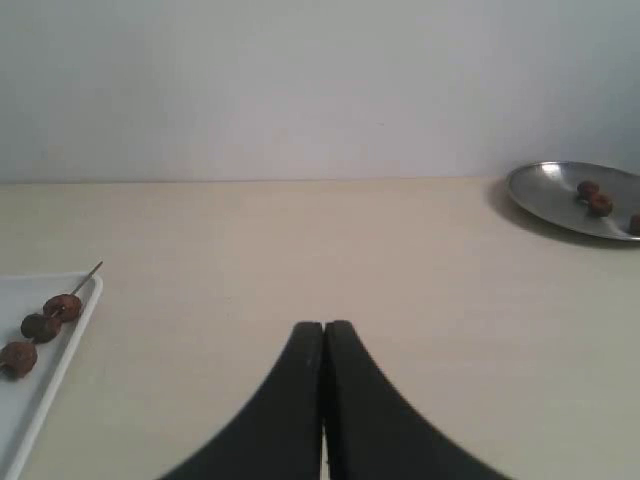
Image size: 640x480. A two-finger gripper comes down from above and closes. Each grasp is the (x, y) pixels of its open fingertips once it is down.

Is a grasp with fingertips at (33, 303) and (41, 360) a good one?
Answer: No

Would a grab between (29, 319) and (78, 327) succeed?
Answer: Yes

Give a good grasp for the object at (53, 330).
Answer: [[15, 326], [81, 330]]

